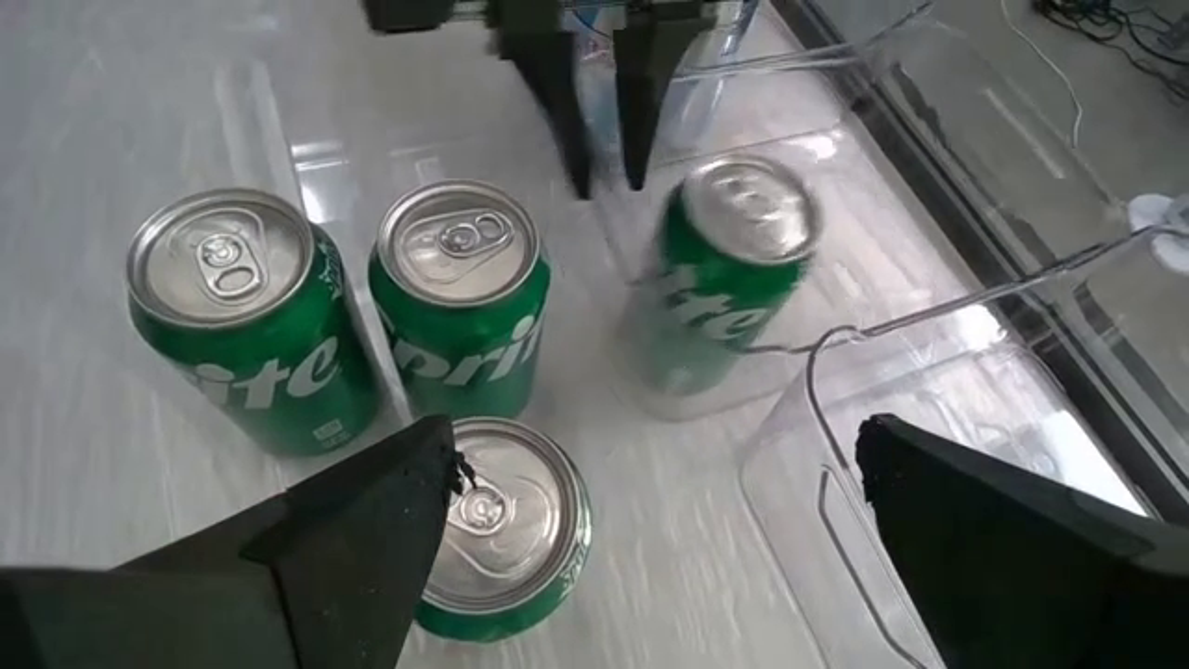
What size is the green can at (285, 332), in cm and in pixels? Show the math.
Real size ≈ 12.2 cm
Opposite edges: (154, 214), (375, 414)
Apparent size = sqrt((375 - 154)^2 + (414 - 214)^2) = 298 px
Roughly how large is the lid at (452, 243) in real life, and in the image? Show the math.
Real size ≈ 5.7 cm
Opposite edges: (378, 243), (537, 243)
Apparent size = 537 - 378 = 159 px
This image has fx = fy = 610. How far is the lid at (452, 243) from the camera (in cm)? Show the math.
Distance = focal length * real size / apparent size = 610 * 5.7 / 159 = 21.9 cm
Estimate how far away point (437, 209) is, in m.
0.223
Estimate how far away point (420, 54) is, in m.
0.440
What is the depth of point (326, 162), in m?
0.379
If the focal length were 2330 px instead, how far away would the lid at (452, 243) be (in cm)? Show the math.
Distance = focal length * real size / apparent size = 2330 * 5.7 / 159 = 83.5 cm
